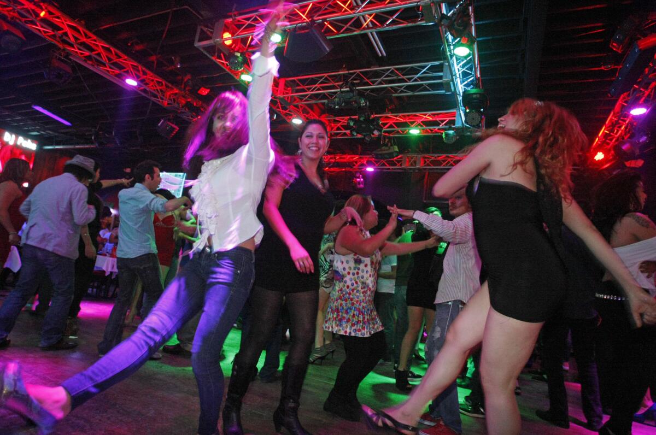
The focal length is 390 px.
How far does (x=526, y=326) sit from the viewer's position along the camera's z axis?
143cm

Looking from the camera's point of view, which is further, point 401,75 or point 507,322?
point 401,75

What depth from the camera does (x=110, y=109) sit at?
12.5 metres

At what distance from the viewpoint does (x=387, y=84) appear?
28.4 ft

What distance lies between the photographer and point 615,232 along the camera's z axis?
114 inches

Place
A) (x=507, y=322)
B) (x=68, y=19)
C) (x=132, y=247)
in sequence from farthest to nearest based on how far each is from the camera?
(x=68, y=19)
(x=132, y=247)
(x=507, y=322)

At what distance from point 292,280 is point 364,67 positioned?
292 inches

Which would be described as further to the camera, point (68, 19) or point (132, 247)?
point (68, 19)

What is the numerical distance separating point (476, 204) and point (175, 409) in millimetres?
1984

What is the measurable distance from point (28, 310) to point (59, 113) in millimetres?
10400

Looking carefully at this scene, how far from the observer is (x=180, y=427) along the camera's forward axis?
6.50 ft

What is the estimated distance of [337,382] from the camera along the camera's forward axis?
2.58m

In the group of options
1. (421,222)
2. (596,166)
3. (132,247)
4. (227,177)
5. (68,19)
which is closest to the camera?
(227,177)

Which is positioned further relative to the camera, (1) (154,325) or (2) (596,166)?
(2) (596,166)

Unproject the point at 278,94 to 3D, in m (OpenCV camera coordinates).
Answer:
(-1.18, -2.92, 9.28)

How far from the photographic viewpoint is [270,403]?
2621 millimetres

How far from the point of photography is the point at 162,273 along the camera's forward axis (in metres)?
5.68

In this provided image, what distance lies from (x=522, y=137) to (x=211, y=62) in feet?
28.9

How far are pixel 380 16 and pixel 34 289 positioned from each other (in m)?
6.30

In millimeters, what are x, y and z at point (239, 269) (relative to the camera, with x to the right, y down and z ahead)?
(-385, 228, 1700)

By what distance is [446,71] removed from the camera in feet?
25.1

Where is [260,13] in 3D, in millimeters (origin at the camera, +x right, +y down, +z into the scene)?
(-1200, -3621, 6926)

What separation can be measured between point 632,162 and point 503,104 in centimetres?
299
